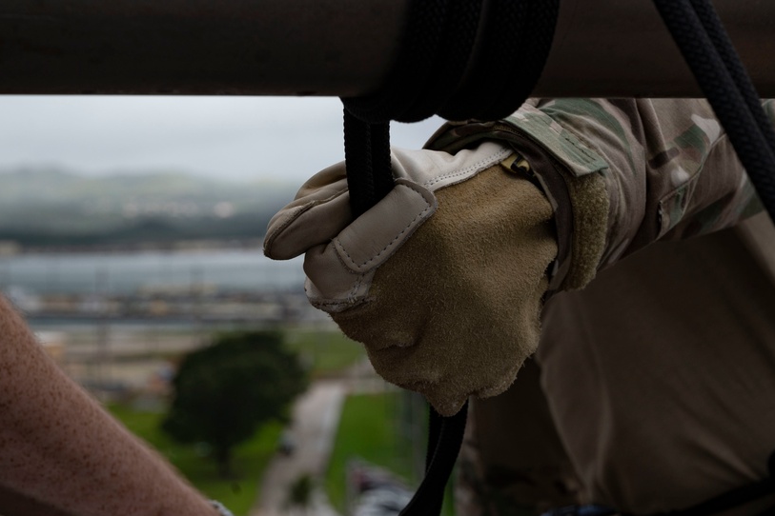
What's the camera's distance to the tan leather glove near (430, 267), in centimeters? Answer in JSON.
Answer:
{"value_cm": 68}
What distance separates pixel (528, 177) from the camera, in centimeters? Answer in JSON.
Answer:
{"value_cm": 70}
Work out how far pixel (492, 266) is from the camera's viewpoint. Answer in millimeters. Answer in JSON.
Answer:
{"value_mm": 689}
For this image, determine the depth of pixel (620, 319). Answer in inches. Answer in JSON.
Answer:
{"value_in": 39}
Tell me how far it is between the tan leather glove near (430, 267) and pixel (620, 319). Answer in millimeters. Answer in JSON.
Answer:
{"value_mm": 322}
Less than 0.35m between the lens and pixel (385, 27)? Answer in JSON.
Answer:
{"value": false}
